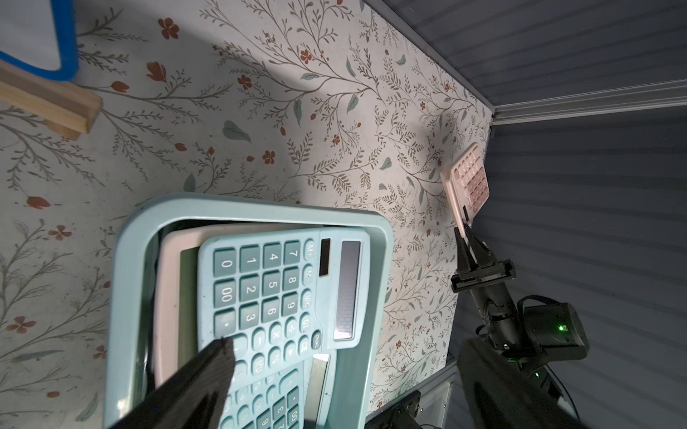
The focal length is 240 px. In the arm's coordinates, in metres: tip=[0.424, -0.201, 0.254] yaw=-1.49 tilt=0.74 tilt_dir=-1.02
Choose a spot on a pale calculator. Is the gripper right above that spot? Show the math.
Pale calculator: pixel (174, 282)
Going straight down, the gripper lands at: (250, 268)
Offset right in the image ≈ -0.045 m
Offset up in the image ≈ 0.002 m
Image right, in the arm's axes = (cos(yaw), sin(yaw)) = (cos(-1.49), sin(-1.49)) = (0.081, -0.997)
Image up, in the arm's axes = (-sin(yaw), cos(yaw)) = (0.997, 0.081)
Move = offset right × image right + offset up × image up = -0.045 × (0.081, -0.997) + 0.002 × (0.997, 0.081) = (-0.002, 0.045) m
Goal = tip + move = (0.424, -0.201) + (-0.002, 0.045) = (0.422, -0.156) m
Length of the move = √((-0.002)² + 0.045²) = 0.045 m
Lined up (within 0.02 m)? 0.045 ≥ 0.02, so no
